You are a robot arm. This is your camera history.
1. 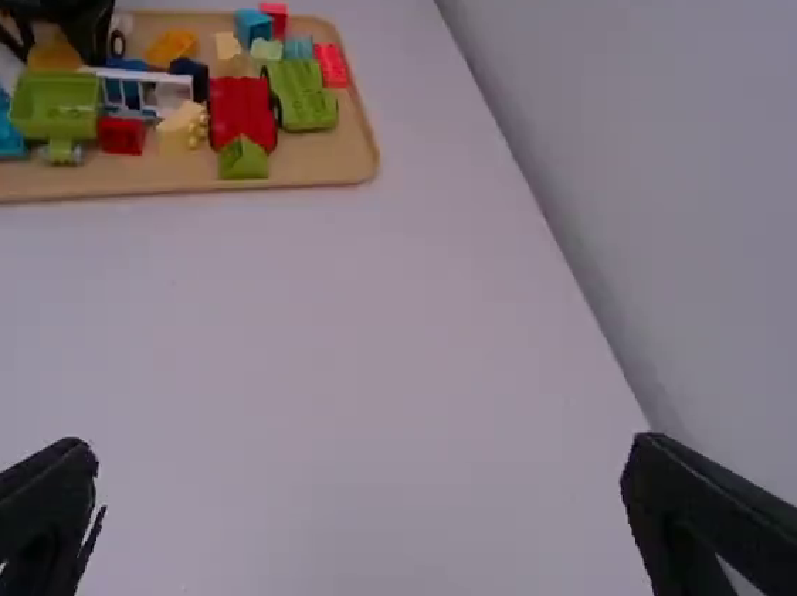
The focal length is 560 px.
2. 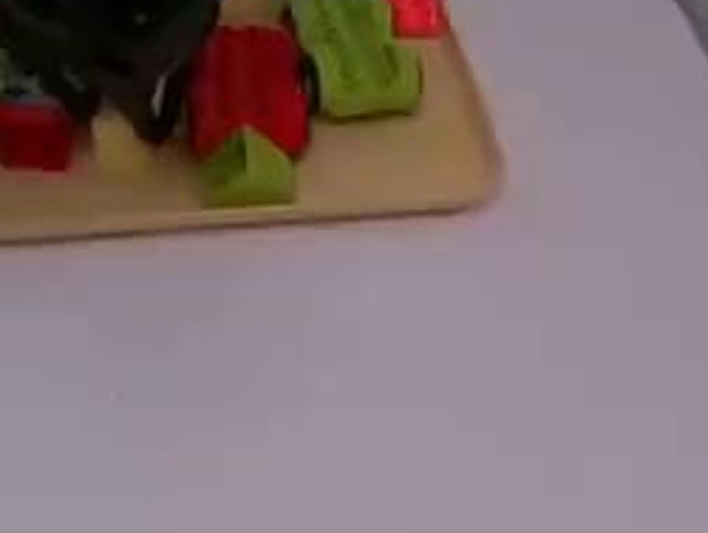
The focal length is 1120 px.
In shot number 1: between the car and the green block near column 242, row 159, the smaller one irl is the green block.
